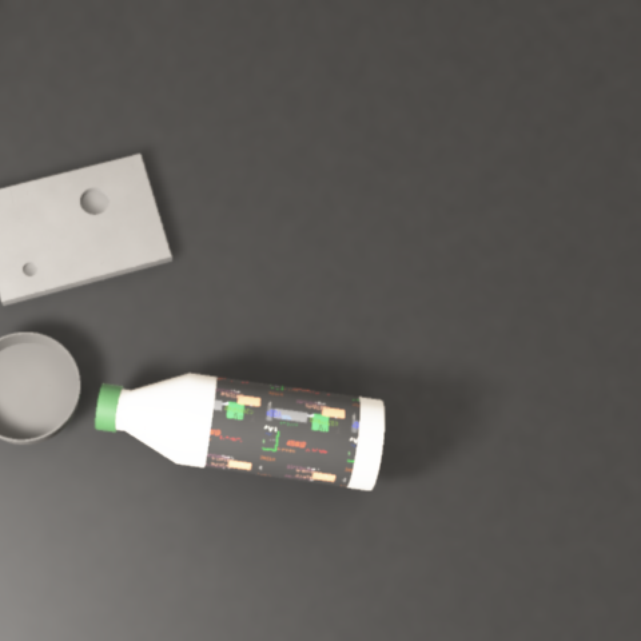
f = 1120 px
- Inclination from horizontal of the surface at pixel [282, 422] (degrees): 1
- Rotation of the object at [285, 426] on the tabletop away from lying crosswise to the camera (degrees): 6
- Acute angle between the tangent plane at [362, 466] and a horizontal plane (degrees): 42
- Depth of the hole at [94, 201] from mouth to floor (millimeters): 7
